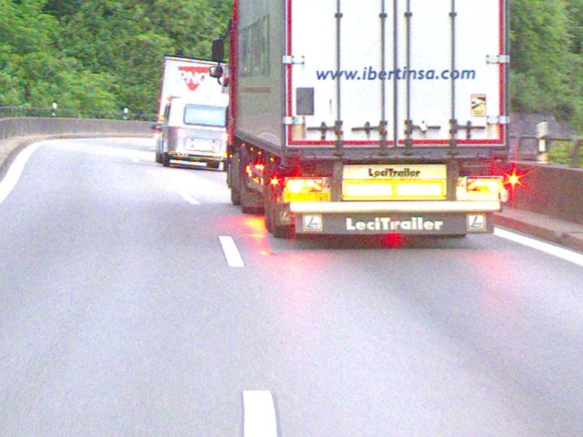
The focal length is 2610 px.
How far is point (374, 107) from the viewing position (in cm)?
2826

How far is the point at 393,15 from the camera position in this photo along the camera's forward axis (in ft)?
92.5

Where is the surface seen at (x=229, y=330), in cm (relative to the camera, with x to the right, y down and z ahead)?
(-45, 81, 1900)

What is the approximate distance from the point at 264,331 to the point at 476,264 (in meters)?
8.41

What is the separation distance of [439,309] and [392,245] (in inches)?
368

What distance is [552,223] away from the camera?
1345 inches

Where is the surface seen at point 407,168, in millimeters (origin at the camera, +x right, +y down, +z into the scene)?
(1261, -545, 28474)

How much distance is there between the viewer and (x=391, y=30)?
28215mm

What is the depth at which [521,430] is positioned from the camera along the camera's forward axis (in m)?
13.1

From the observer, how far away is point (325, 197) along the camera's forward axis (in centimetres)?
2844

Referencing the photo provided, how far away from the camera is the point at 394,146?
28.2 meters

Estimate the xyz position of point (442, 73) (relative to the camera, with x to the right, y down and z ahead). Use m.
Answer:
(1.64, -1.56, 28.24)

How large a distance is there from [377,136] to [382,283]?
4.54 meters

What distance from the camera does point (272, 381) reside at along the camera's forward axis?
15343 mm

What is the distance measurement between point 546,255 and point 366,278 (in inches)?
165

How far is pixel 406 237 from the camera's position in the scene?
28.5 m
